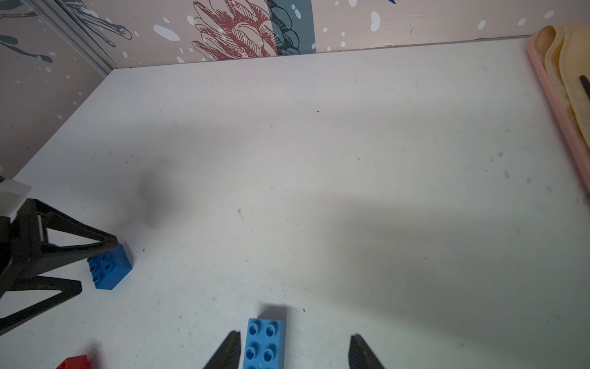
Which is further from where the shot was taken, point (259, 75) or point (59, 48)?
point (59, 48)

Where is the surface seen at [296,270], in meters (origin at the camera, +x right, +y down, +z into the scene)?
(0.001, 0.087, 0.224)

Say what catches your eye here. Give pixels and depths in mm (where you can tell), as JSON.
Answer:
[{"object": "light blue brick", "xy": [265, 343], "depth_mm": 180}, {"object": "pink tray", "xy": [549, 92]}]

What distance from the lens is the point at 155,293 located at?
0.813 ft

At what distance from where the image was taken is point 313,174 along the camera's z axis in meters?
0.268

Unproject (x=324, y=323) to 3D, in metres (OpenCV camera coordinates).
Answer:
(0.028, 0.125, 0.198)

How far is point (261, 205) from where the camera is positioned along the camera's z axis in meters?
0.266

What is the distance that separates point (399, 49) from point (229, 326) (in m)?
0.432

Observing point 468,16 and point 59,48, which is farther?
point 59,48

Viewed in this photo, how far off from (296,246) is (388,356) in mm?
121

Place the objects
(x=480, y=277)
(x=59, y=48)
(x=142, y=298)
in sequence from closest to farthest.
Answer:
(x=480, y=277), (x=142, y=298), (x=59, y=48)

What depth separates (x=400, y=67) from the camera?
1.037ft

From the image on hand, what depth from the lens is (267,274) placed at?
9.00 inches

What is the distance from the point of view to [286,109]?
0.328m

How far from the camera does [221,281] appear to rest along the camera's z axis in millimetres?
236

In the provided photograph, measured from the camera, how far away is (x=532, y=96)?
248 mm

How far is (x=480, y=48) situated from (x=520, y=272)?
0.287m

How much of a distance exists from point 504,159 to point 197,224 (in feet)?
1.214
